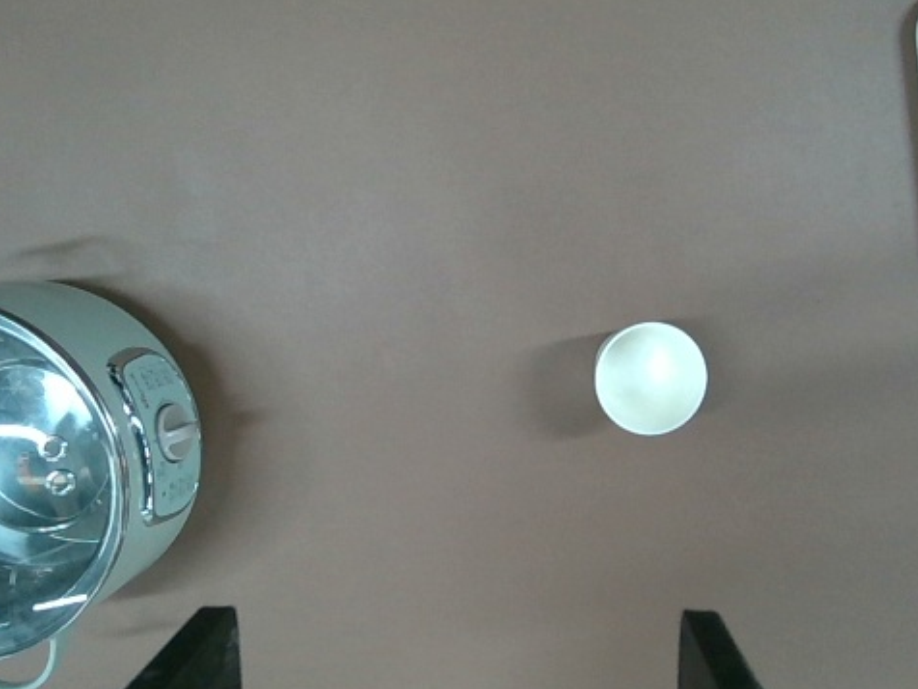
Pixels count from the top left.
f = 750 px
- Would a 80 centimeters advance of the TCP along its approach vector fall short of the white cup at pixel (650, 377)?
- No.
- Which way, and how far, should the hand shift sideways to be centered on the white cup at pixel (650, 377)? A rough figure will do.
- Right by 11 centimeters.
